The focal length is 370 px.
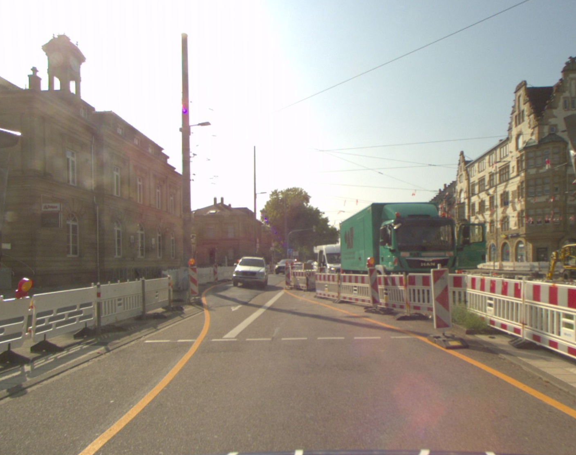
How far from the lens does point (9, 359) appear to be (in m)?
5.88

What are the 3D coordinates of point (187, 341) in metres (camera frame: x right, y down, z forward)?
(-2.14, 2.46, 7.83)

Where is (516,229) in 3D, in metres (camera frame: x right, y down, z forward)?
(31.10, 0.32, 49.99)

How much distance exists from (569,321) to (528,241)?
49991mm

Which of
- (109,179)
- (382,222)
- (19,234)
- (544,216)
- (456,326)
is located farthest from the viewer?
(544,216)

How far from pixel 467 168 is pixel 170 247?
56.3 meters

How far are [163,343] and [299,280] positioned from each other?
12472 millimetres

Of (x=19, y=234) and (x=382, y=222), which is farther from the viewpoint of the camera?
(x=19, y=234)

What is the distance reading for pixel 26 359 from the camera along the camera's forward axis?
6.65 meters

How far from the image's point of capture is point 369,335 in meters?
7.96

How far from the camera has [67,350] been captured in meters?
7.25

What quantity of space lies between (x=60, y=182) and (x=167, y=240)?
1319 centimetres

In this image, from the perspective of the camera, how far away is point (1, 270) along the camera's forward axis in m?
18.3

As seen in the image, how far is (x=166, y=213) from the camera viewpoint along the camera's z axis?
3437 centimetres

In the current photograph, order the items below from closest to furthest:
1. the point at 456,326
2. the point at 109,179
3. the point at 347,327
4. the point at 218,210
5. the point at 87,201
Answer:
1. the point at 456,326
2. the point at 347,327
3. the point at 87,201
4. the point at 109,179
5. the point at 218,210

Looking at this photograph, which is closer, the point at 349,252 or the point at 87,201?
the point at 349,252

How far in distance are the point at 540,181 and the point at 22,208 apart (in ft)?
168

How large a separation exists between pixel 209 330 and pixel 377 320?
4544 mm

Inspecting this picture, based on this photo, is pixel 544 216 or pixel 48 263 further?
pixel 544 216

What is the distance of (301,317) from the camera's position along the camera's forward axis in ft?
34.7

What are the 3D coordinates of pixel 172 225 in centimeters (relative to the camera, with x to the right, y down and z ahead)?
(-1133, -3, 3723)

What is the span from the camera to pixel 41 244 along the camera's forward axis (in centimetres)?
2039

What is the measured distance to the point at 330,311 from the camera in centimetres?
1181
